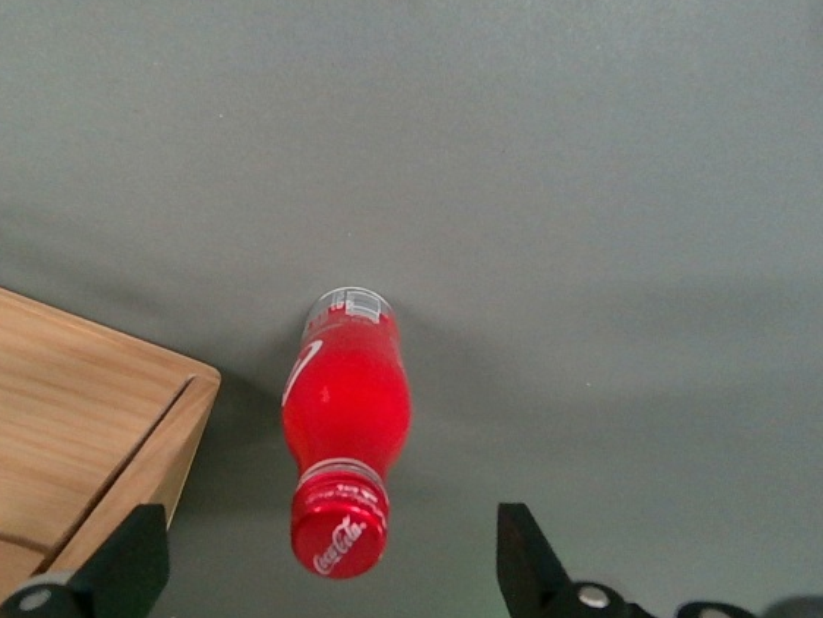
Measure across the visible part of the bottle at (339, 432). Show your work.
True size: about 4.6 cm
Edge pixels: (284, 432), (406, 432)
Size in pixels = 406 - 284 = 122 px
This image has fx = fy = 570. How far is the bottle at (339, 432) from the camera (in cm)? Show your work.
Distance from the camera = focal length * true size / size in pixels = 570 * 4.6 / 122 = 21.5 cm
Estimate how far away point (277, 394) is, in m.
0.340
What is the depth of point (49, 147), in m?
0.294
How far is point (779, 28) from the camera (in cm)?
28.4
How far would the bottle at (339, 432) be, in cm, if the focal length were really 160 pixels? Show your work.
Distance from the camera = focal length * true size / size in pixels = 160 * 4.6 / 122 = 6.0 cm
